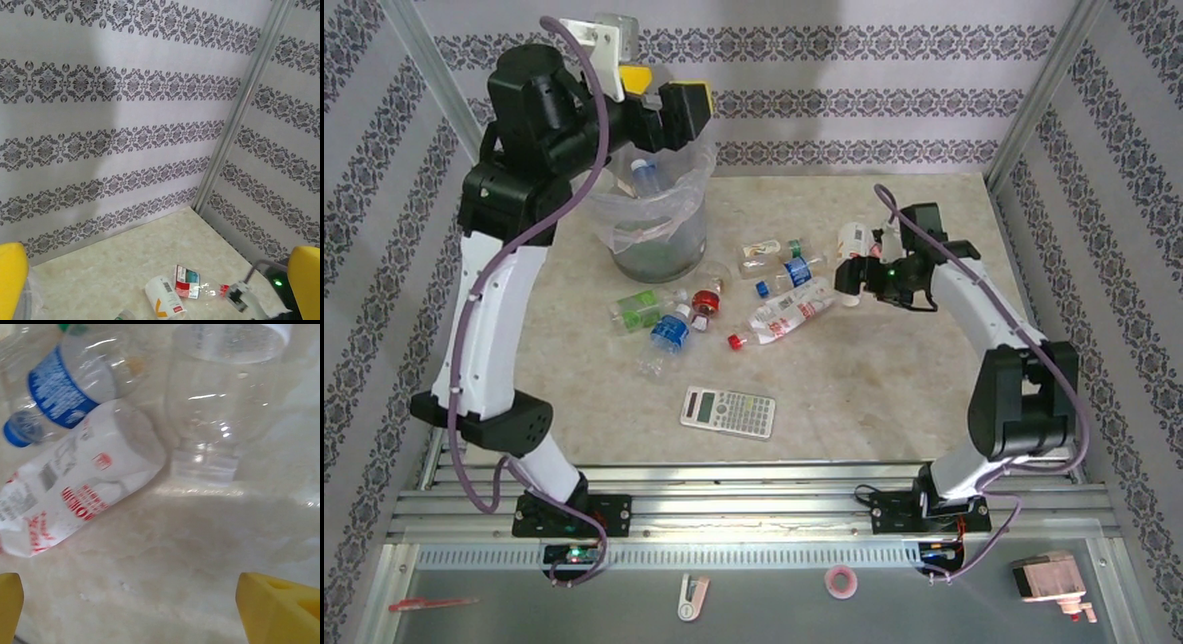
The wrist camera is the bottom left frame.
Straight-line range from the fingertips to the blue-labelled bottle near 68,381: 14.7 centimeters.
